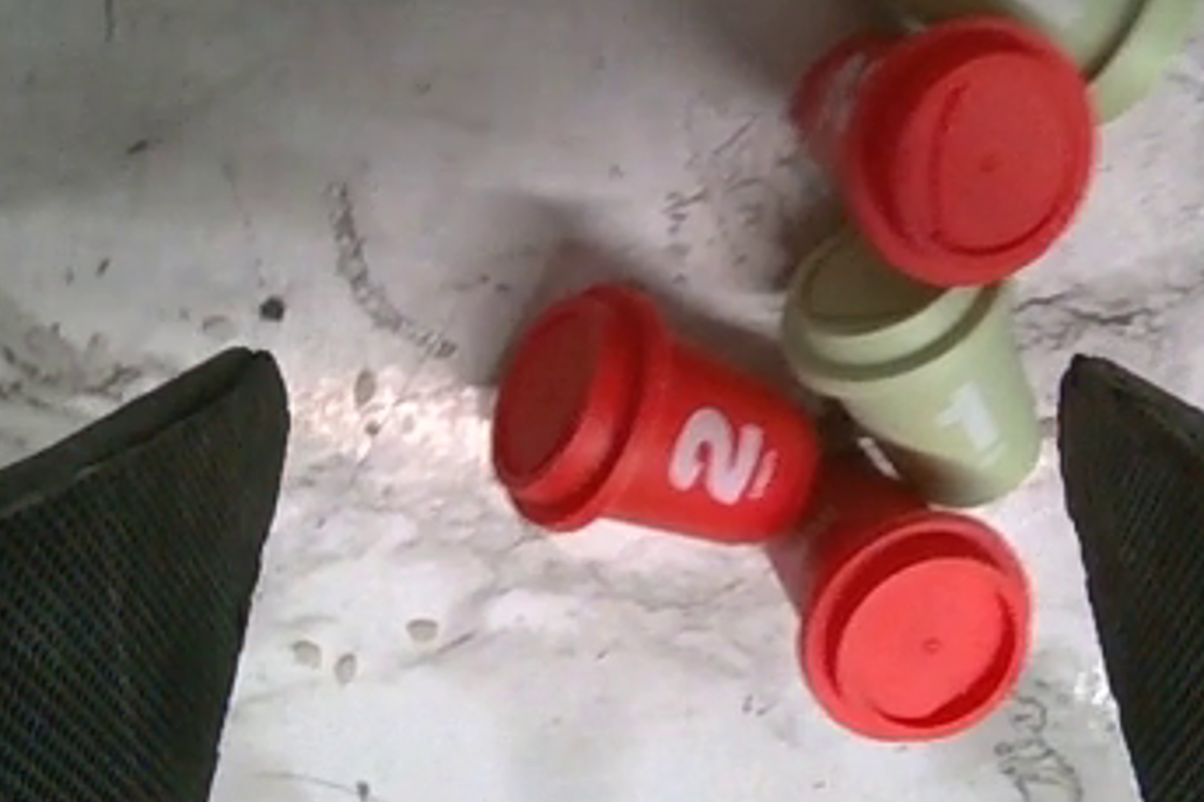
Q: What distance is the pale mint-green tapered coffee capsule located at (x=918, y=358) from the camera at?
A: 0.19 m
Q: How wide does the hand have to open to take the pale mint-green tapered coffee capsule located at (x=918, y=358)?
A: 0.03 m
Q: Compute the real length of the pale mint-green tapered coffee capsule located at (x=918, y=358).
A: 0.05 m
